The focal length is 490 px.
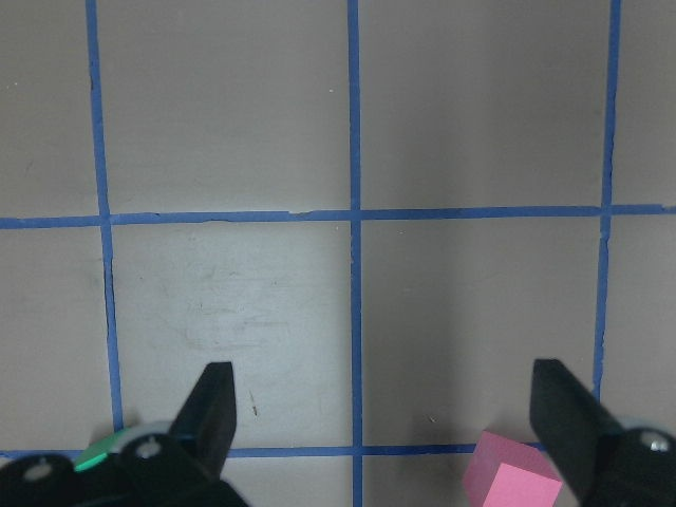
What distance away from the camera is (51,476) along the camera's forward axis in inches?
3.56

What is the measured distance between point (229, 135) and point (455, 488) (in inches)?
16.46

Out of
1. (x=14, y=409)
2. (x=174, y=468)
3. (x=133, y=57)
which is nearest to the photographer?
(x=174, y=468)

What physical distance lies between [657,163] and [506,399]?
271 millimetres

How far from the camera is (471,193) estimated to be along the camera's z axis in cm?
47.2

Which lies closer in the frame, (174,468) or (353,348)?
(174,468)

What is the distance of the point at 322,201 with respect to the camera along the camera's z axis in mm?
472

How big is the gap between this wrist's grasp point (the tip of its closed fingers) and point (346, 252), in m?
0.321

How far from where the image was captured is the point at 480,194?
1.550 feet

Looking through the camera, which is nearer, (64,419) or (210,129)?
(210,129)

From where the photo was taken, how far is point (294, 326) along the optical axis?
486 mm

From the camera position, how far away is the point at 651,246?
479mm

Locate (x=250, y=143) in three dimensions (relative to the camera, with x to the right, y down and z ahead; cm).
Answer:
(-9.0, -10.2, 46.6)

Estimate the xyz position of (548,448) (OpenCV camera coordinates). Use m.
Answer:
(0.054, 0.052, 0.131)

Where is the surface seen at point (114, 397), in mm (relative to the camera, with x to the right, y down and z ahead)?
(-232, 146, 494)

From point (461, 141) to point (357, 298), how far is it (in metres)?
0.180

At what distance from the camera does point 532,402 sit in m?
0.143

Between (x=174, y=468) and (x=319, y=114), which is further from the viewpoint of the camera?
(x=319, y=114)

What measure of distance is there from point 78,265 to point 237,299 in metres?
0.157

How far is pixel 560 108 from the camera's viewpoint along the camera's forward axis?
0.464 meters

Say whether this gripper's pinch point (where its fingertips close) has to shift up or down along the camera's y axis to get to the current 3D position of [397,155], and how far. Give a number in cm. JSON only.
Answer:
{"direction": "up", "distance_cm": 12.9}

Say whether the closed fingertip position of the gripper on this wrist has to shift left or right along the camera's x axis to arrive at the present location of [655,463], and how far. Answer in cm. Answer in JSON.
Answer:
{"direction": "right", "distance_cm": 4.6}

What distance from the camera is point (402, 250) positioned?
0.478 metres

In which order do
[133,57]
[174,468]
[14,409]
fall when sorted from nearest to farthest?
1. [174,468]
2. [133,57]
3. [14,409]

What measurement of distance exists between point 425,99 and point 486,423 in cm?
32.4

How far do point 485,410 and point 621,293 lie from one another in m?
0.177

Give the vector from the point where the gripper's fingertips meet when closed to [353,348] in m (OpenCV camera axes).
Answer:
(-0.005, 0.057, 0.330)
